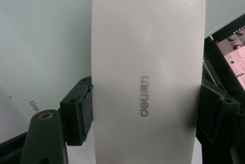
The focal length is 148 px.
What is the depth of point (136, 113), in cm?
8.7
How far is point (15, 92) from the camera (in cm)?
11.7
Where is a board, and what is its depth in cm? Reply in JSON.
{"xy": [37, 51], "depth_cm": 11.1}
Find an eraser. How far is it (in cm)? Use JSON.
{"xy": [146, 68], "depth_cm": 8.4}
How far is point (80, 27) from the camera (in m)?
0.11
